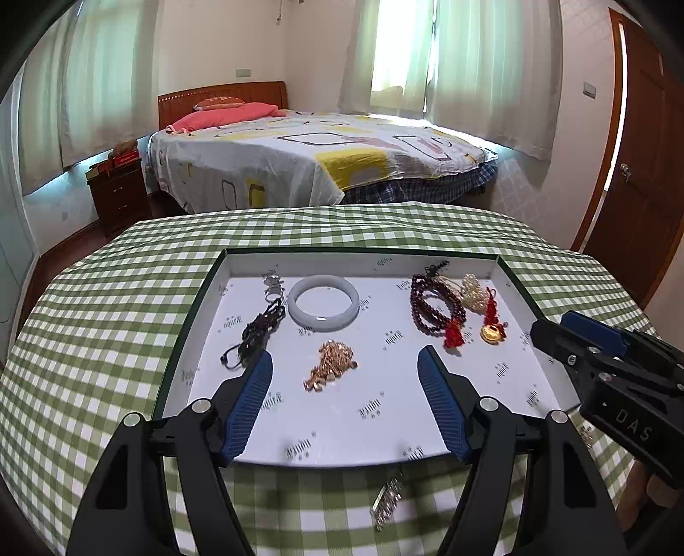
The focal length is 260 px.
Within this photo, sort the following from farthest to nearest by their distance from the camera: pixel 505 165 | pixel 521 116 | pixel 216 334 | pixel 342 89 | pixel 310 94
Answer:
pixel 310 94 → pixel 342 89 → pixel 505 165 → pixel 521 116 → pixel 216 334

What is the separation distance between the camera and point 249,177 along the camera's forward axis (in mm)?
640

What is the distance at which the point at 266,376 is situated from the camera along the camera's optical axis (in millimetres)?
106

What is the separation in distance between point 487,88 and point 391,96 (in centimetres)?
69.2

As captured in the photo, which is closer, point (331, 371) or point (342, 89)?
point (331, 371)

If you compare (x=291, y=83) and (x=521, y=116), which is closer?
(x=521, y=116)

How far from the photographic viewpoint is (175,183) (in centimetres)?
114.6

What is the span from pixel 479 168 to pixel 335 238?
1.297 meters

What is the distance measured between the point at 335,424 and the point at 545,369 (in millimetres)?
208

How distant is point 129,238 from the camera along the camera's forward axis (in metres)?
0.392

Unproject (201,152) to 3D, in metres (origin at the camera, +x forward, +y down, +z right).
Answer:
(0.813, -0.522, -0.563)

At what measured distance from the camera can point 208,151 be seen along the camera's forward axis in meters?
0.769

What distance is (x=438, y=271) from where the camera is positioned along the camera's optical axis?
0.972ft

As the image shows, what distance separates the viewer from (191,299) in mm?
251

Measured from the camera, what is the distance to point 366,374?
0.654 feet

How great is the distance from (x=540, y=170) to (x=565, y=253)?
126.6 cm

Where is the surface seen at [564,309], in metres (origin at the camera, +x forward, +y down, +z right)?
(0.274, 0.032, 0.309)

